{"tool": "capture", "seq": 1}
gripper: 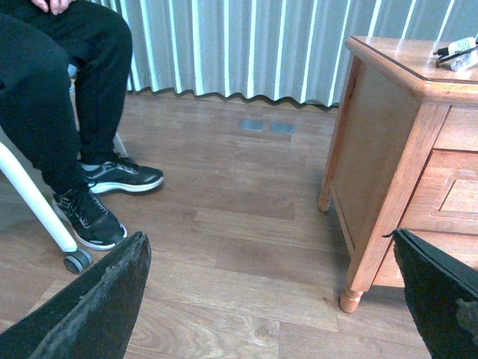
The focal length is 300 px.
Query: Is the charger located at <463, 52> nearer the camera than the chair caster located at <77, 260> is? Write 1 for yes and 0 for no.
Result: 1
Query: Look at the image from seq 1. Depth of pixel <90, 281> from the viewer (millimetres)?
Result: ~72 millimetres
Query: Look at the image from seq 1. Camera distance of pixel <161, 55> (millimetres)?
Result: ~1782 millimetres
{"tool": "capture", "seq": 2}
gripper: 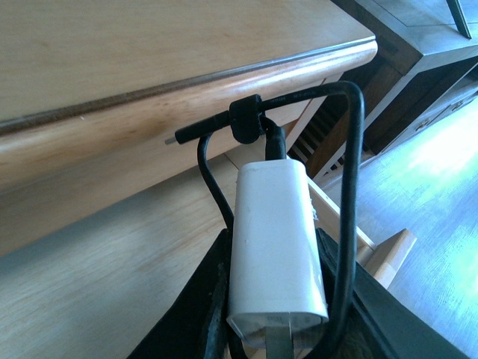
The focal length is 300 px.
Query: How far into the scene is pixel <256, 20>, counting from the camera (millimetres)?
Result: ~192 millimetres
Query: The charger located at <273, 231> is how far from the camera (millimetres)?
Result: ~74 millimetres
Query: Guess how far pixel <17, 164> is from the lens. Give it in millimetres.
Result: ~91 millimetres
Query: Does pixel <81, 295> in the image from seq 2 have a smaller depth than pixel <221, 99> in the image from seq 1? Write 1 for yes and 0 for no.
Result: 1
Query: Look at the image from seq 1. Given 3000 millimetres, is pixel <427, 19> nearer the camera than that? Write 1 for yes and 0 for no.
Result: 1
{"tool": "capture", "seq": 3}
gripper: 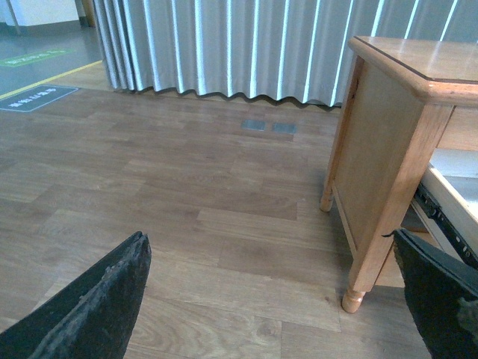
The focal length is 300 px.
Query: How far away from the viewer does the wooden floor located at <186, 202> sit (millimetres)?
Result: ~994 millimetres
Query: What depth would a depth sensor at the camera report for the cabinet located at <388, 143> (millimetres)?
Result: ~500 millimetres
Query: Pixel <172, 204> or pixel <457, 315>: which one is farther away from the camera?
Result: pixel <172, 204>
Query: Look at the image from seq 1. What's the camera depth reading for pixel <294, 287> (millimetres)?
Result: ~721 millimetres
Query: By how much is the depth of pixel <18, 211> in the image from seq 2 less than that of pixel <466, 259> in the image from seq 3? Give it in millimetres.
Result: 225 millimetres
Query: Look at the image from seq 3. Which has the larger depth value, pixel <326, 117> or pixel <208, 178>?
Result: pixel <326, 117>
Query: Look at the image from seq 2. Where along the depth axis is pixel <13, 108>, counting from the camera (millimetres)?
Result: ~94 millimetres
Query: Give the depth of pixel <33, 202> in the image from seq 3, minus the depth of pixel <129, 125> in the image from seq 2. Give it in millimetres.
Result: 851 millimetres
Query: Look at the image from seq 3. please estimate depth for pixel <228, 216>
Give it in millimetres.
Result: ~943 millimetres
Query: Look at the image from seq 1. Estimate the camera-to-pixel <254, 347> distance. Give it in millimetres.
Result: ~596 millimetres
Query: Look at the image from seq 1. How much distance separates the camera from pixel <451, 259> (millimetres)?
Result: ~80 millimetres
